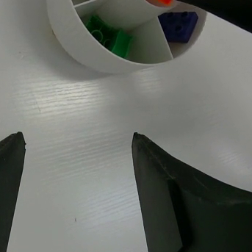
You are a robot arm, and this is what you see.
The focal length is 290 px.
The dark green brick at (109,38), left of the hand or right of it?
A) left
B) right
B
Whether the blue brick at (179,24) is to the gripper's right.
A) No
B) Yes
B
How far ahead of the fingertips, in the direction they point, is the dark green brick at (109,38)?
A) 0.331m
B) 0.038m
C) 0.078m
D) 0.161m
D
